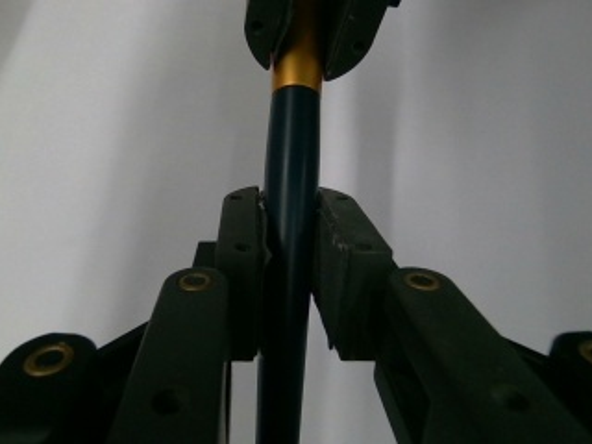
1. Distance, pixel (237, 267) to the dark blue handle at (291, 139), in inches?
About 1.2 in
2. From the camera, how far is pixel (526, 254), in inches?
About 6.0 in
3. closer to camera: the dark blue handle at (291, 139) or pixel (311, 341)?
The dark blue handle at (291, 139)
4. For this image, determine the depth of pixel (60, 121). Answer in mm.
About 177 mm
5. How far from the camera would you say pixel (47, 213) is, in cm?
About 16.1 cm
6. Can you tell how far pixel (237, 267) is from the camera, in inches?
About 3.0 in
